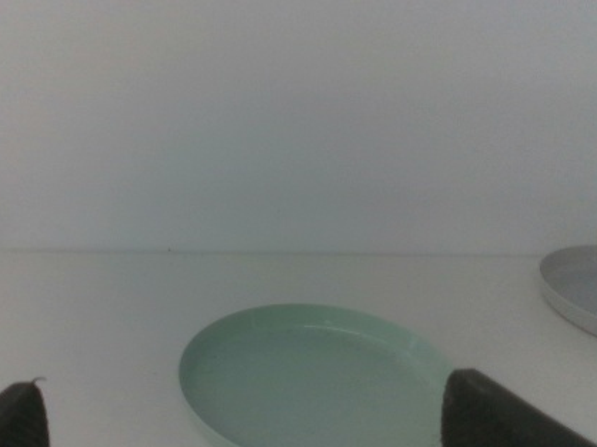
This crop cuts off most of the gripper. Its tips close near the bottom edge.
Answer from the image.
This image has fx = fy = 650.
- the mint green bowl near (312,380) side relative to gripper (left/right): right
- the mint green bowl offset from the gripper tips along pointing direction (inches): 11.4
